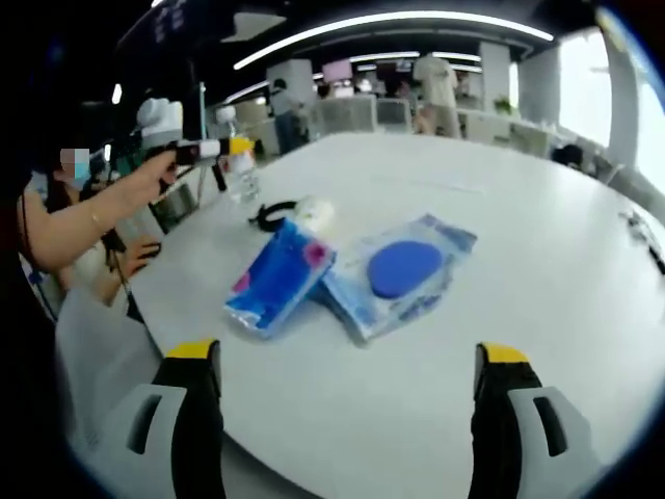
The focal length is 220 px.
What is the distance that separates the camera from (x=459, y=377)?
6.37 inches

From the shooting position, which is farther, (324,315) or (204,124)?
(204,124)

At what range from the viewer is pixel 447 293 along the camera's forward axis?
239 mm

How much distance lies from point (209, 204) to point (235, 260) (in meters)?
0.364

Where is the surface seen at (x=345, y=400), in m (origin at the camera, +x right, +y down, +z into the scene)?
(0.002, 0.139, 0.166)

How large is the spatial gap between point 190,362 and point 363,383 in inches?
6.19

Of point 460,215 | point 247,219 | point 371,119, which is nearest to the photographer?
point 460,215

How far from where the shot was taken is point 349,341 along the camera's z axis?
21.6 cm

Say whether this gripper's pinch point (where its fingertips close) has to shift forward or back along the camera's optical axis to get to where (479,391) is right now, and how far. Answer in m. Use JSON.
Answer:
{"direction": "back", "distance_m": 0.062}

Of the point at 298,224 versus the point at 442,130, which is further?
the point at 442,130

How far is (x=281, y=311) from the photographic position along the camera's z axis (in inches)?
9.10

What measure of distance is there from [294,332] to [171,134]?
1.002ft

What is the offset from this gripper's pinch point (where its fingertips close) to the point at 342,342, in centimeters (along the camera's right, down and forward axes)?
(-1.2, 4.3, 8.8)

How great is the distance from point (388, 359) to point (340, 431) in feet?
0.282

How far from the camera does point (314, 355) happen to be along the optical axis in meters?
0.207

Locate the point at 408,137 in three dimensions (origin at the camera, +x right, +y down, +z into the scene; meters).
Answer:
(0.294, -0.491, 0.862)

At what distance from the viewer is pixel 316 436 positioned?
0.459 feet

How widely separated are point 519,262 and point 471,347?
171 millimetres

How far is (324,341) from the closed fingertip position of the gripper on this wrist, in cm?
10.5

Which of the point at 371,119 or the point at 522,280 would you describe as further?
the point at 371,119

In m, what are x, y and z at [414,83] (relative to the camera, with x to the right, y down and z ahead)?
(1.006, -2.325, 2.357)

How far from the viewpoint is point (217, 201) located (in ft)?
1.924

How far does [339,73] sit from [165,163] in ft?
11.717

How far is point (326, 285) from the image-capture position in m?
0.247

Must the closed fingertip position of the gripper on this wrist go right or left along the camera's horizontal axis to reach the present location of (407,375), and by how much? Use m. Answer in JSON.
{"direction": "right", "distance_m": 0.050}

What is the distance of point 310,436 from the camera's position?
0.460 feet

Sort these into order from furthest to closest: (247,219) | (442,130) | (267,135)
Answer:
1. (267,135)
2. (442,130)
3. (247,219)
